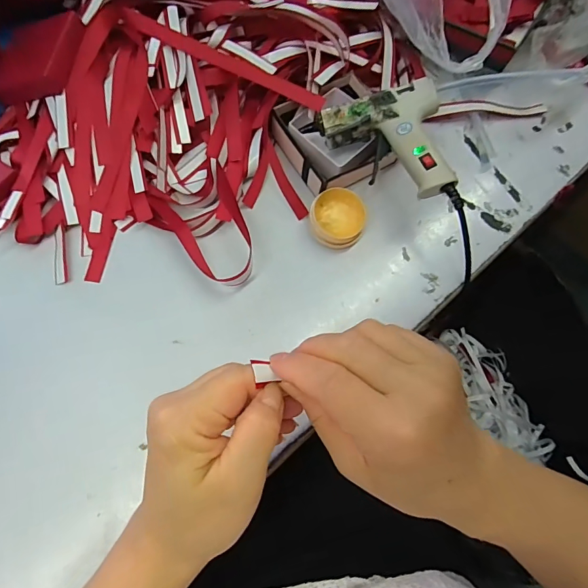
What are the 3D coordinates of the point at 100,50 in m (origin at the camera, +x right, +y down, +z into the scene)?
(-0.201, -0.252, 0.406)

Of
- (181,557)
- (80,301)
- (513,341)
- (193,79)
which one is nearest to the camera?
(181,557)

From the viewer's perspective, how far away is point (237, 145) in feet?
1.341

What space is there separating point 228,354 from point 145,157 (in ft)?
0.725

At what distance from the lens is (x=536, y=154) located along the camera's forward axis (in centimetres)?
45.9

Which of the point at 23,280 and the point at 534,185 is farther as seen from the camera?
the point at 534,185

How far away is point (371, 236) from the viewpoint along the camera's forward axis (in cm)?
41.5

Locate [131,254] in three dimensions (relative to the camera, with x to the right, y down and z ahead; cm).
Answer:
(-16.1, -3.8, 38.8)

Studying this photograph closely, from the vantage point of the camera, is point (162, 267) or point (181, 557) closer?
point (181, 557)

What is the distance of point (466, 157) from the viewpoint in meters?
0.455

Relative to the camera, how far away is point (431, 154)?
37.6 cm

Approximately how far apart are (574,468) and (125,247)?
85.5 cm

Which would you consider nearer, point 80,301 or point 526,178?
point 80,301

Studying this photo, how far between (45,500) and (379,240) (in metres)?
0.389

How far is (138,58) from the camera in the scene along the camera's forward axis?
15.72 inches

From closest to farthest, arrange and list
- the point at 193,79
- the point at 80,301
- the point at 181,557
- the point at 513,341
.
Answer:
the point at 181,557, the point at 80,301, the point at 193,79, the point at 513,341

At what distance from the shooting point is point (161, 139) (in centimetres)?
39.5

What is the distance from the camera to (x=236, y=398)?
0.625 feet

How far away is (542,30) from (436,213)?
24.8 centimetres

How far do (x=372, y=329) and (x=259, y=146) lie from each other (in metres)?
0.277

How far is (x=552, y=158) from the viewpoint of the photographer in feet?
1.518

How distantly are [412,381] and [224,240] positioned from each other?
0.868ft

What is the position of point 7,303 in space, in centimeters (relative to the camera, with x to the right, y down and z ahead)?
(-27.7, 0.9, 37.2)
